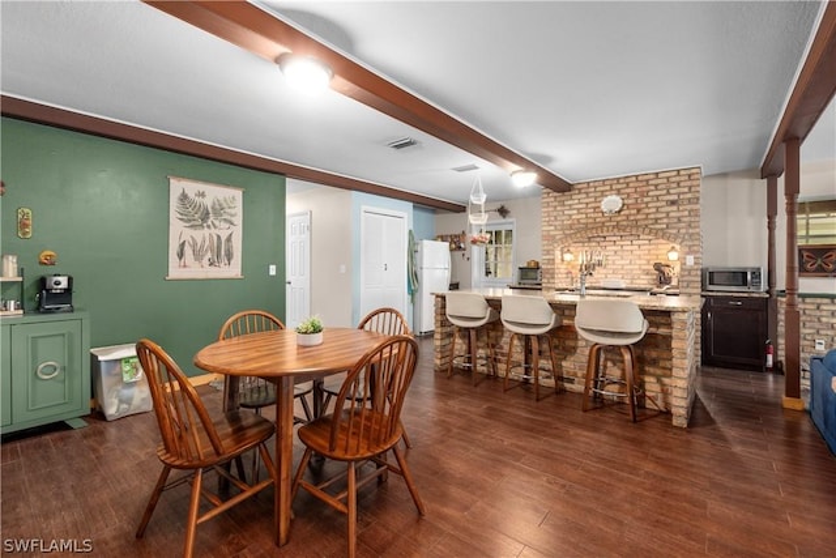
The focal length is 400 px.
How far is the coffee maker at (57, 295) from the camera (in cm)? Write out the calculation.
Endpoints: (55, 273), (55, 312)
Actual span ≈ 29.8 cm
Apparent span = 312 - 273 = 39 px
Distance from the camera = focal length × actual span / apparent span = 400 × 29.8 / 39 = 305.6 cm
